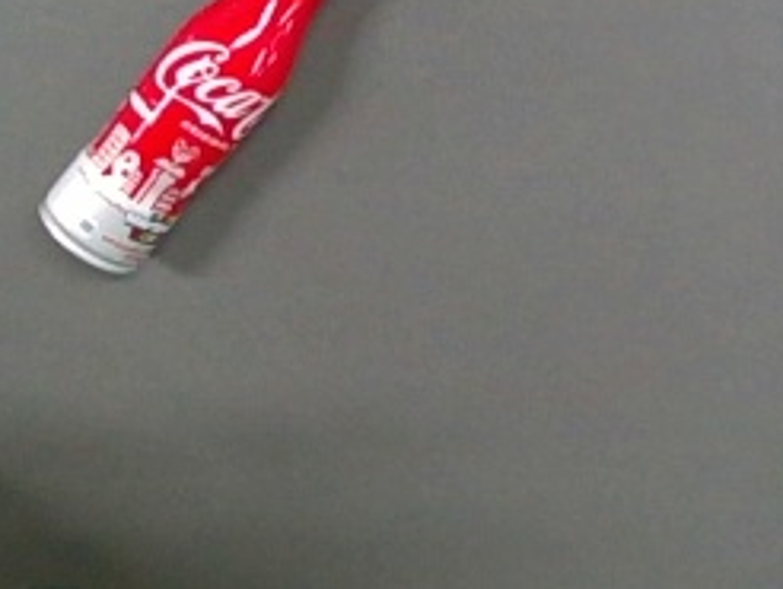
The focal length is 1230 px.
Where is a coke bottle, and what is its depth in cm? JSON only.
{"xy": [218, 78], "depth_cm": 53.2}
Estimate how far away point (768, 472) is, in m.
0.593
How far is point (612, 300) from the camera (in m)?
0.585
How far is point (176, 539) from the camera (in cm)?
60.9
